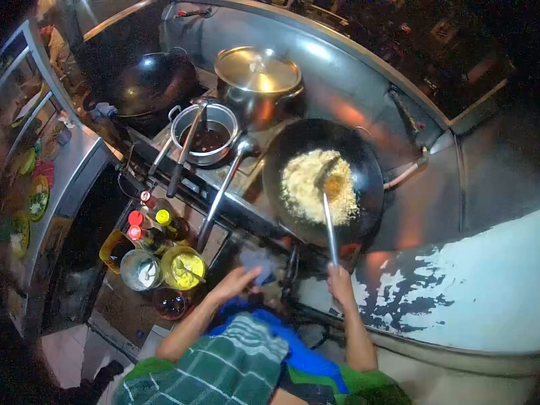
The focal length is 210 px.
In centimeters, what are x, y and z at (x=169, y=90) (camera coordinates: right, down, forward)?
(-44.8, -49.6, 73.8)

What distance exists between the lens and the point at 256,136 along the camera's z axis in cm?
76.5

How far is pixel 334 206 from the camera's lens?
29.74 inches

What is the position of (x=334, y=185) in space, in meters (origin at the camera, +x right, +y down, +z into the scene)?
(0.244, -0.065, 0.758)

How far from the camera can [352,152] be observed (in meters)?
0.786

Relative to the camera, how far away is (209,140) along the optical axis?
0.703 metres

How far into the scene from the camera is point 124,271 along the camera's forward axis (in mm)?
464

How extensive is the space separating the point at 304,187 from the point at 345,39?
2.106 ft

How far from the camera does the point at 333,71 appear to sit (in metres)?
0.688

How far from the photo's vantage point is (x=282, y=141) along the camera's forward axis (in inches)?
30.57

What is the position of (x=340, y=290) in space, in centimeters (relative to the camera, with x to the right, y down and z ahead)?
(18.0, 22.6, 48.0)

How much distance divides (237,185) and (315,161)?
1.032 ft

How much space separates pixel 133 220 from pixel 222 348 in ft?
1.633

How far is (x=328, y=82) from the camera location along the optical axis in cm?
71.9

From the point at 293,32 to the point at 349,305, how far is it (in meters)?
0.999

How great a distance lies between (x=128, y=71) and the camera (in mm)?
665

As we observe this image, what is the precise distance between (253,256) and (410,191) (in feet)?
2.273
